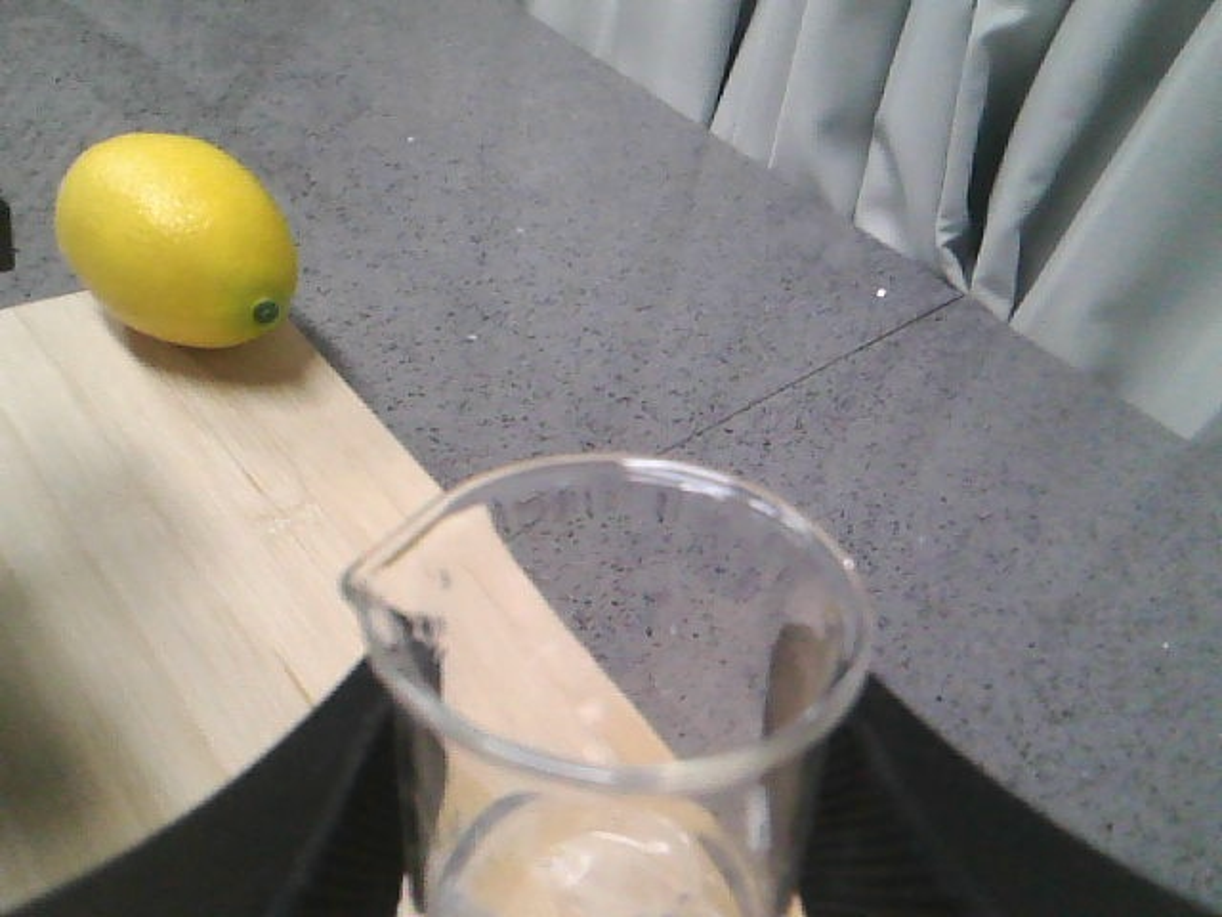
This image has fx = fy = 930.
A scanner reads this picture one horizontal line at a time, beginning with the bottom line. Which of the cup or the lemon does it reach first?
Options: the cup | the lemon
Answer: the cup
After rotating the photo 90 degrees clockwise, is the cup higher or lower than the lemon?
Options: higher | lower
Answer: lower
If this photo is mirrored horizontally, which side of the lemon will the cup be on, right or left?
Options: left | right
Answer: left
If the two objects were slid sideways until they lined up along the camera's line of sight, which would block the other from view, the cup or the lemon?
Options: the lemon | the cup
Answer: the cup
